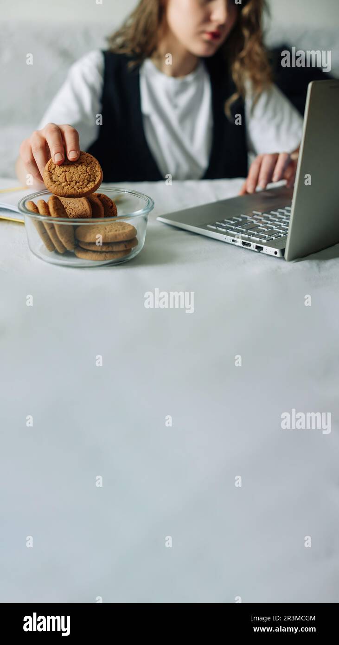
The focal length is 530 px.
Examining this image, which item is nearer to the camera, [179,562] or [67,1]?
[179,562]

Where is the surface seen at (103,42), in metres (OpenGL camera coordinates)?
(-0.22, 0.95, -1.80)

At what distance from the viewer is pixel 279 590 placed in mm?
485

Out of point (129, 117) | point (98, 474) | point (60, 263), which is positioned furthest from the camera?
point (129, 117)

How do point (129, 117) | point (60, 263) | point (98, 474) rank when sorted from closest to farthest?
1. point (98, 474)
2. point (60, 263)
3. point (129, 117)

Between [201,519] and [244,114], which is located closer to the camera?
[201,519]

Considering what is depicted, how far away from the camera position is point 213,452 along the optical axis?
47cm

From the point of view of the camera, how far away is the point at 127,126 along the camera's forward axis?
152 centimetres

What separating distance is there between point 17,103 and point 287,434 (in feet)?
5.38

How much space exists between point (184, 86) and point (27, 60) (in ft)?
1.81

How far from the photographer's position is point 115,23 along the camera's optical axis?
1.81 meters

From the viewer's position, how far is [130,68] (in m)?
1.50

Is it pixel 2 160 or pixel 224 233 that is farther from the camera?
pixel 2 160

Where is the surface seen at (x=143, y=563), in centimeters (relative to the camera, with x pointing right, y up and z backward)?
(-2, -22, -48)

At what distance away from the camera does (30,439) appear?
463mm

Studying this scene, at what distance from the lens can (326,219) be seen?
67 cm

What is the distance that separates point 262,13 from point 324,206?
3.93ft

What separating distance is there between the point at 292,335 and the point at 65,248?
0.26m

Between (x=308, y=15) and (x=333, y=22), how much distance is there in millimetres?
101

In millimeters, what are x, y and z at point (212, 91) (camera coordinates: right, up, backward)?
(130, 694, -1591)

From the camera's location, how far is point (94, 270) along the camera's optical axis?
1.94ft

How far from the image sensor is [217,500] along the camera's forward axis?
0.47m
